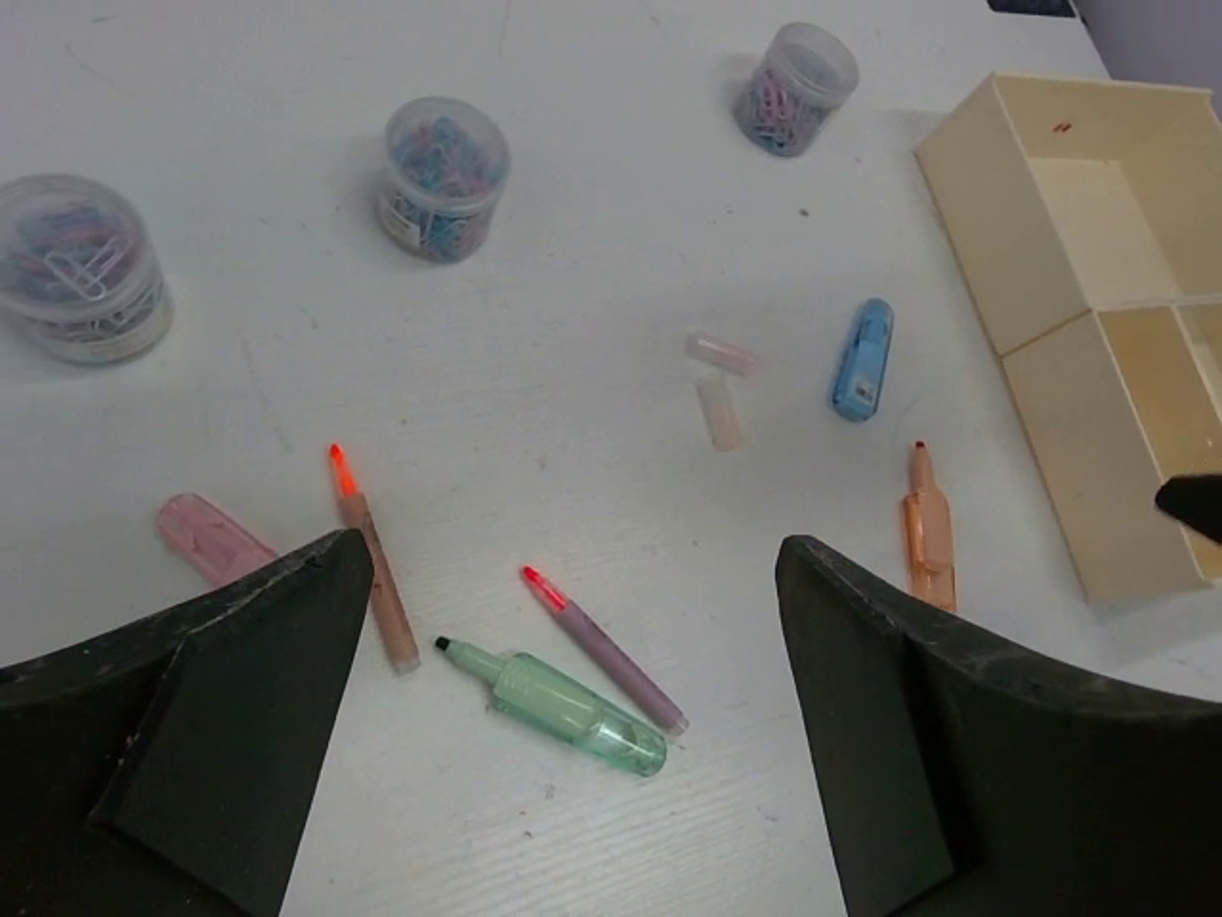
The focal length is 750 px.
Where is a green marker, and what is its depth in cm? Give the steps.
Position in the image: (531, 692)
Endpoints: (435, 642), (665, 758)
Apparent size = √((665 − 435)² + (758 − 642)²) = 258 px
Real size ≈ 11.7 cm
Distance from the camera = focal length × real size / apparent size = 750 × 11.7 / 258 = 34.0 cm
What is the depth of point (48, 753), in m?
0.065
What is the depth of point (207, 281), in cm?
34.4
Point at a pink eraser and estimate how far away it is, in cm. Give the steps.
Position in the image: (193, 526)
Endpoints: (193, 566), (230, 518)
Apparent size = √((230 − 193)² + (566 − 518)²) = 61 px
Real size ≈ 2.4 cm
Distance from the camera = focal length × real size / apparent size = 750 × 2.4 / 61 = 29.5 cm
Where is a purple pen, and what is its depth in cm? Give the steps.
Position in the image: (587, 635)
Endpoints: (522, 568), (681, 730)
Apparent size = √((681 − 522)² + (730 − 568)²) = 227 px
Real size ≈ 10.6 cm
Distance from the camera = focal length × real size / apparent size = 750 × 10.6 / 227 = 35.0 cm
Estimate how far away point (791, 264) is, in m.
0.464
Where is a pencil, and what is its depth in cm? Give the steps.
Position in the image: (354, 507)
Endpoints: (333, 444), (408, 670)
Apparent size = √((408 − 333)² + (670 − 444)²) = 238 px
Real size ≈ 10.6 cm
Distance from the camera = focal length × real size / apparent size = 750 × 10.6 / 238 = 33.4 cm
